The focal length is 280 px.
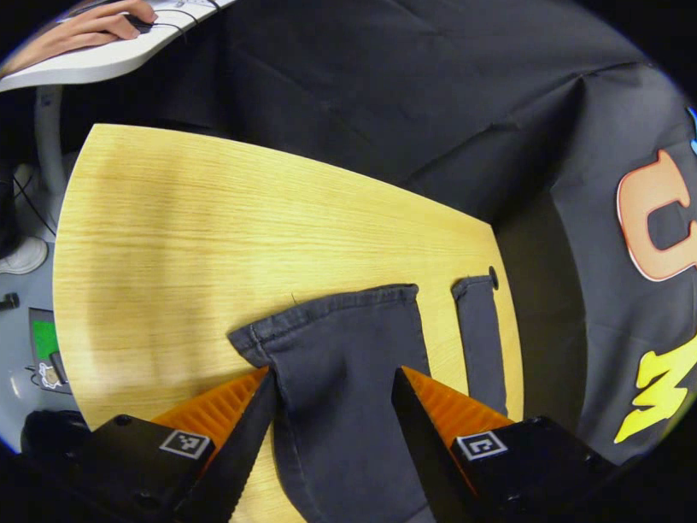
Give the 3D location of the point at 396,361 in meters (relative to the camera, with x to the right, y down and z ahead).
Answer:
(0.041, 0.096, 0.213)

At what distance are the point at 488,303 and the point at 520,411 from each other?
1.325 ft

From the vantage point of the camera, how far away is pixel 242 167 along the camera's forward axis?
178mm

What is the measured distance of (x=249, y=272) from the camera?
6.27 inches

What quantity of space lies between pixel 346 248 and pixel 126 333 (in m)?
0.174

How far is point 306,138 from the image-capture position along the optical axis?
0.618 meters

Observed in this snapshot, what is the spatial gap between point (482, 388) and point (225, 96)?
0.860 metres

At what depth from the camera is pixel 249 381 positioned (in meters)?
0.119

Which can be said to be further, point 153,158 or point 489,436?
point 153,158

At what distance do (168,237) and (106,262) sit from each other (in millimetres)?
41

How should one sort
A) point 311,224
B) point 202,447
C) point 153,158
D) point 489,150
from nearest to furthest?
1. point 202,447
2. point 153,158
3. point 311,224
4. point 489,150

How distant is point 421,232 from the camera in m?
0.326

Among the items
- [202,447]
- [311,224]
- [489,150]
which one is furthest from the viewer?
[489,150]

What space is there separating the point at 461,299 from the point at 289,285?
0.789ft

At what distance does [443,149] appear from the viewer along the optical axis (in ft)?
1.931

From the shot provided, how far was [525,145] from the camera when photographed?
488 mm

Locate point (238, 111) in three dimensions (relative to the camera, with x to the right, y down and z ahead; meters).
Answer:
(-0.273, -0.433, 0.553)

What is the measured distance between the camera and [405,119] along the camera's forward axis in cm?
53.9

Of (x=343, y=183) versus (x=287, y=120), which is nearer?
(x=343, y=183)

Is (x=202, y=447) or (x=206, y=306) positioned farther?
(x=206, y=306)

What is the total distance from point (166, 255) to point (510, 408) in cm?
63.0

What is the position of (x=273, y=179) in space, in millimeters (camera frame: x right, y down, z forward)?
(-57, -72, 195)

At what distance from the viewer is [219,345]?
13.0 cm
